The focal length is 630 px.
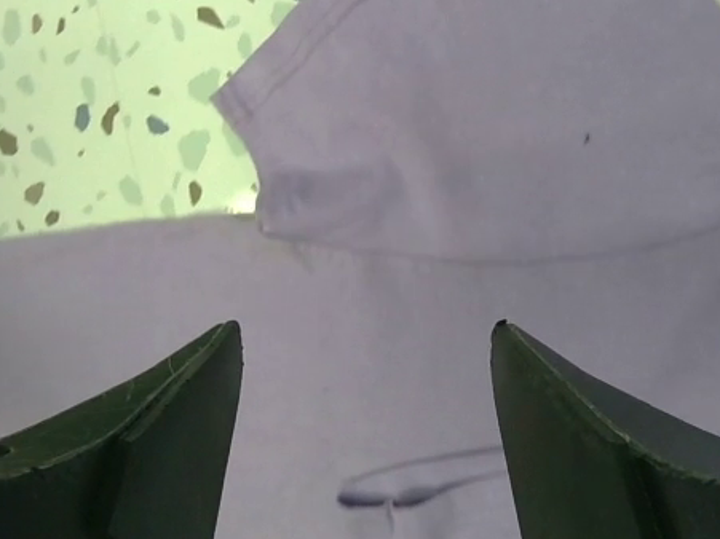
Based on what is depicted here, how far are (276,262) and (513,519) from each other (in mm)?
166

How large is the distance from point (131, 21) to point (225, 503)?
0.272 meters

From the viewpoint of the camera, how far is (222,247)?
33.2cm

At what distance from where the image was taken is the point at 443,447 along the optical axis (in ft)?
0.967

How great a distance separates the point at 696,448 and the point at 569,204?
0.186 m

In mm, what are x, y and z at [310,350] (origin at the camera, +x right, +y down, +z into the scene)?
(-25, 41, 318)

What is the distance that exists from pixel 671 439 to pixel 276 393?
10.65 inches

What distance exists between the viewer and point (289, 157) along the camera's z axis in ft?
0.996

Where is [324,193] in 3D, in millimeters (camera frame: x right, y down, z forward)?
(-17, -36, 299)

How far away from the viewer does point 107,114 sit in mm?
352

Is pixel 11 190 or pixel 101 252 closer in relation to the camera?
pixel 101 252

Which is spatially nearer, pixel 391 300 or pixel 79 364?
pixel 391 300

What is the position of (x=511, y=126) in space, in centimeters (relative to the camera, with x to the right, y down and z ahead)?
(6.2, -5.8, 25.5)

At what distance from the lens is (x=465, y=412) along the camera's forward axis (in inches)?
11.28

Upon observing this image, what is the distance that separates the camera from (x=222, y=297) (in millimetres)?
337

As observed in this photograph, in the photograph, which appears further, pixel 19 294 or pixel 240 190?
pixel 19 294

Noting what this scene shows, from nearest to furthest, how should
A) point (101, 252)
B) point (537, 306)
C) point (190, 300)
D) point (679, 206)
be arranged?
point (679, 206) → point (537, 306) → point (190, 300) → point (101, 252)

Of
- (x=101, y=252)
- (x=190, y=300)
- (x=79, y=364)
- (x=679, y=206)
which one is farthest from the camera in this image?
(x=79, y=364)

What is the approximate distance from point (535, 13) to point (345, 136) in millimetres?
97

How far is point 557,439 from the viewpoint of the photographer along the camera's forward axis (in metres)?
0.097

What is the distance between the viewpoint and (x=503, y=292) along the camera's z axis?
26.9cm

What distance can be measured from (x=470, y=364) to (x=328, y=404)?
3.15 inches

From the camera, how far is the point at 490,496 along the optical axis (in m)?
0.289
